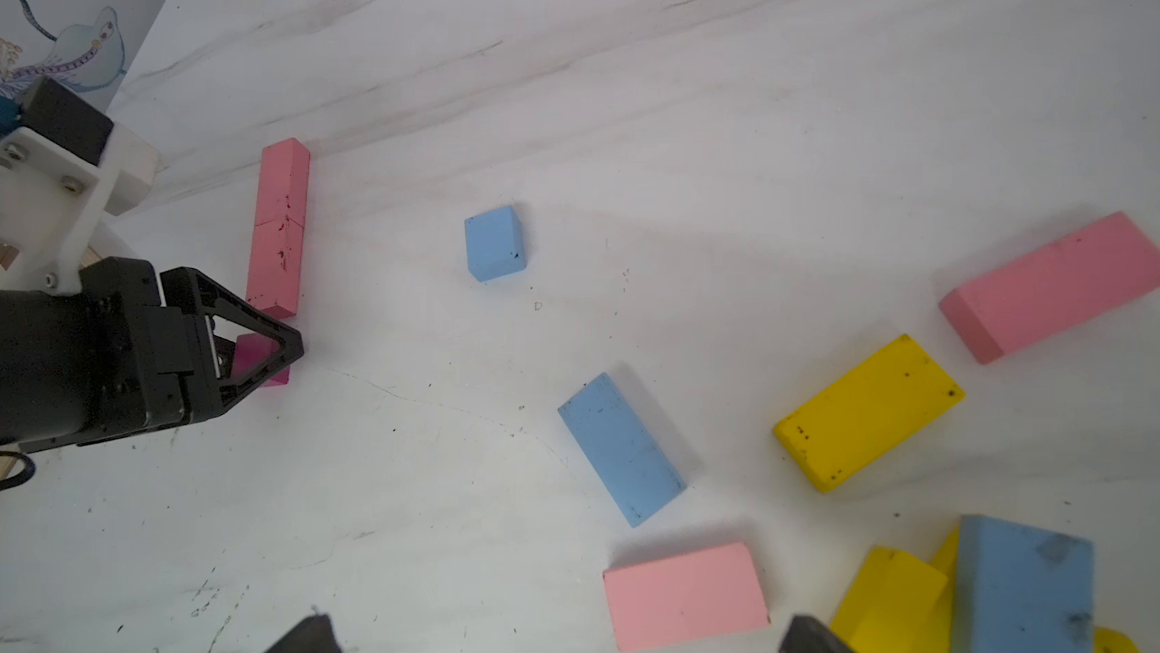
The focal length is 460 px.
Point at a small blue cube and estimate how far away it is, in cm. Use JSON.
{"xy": [493, 243], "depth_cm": 25.2}
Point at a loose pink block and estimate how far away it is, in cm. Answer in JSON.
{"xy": [685, 596], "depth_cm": 18.5}
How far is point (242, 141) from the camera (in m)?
0.360
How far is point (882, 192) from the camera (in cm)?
21.4
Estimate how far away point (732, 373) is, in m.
0.214
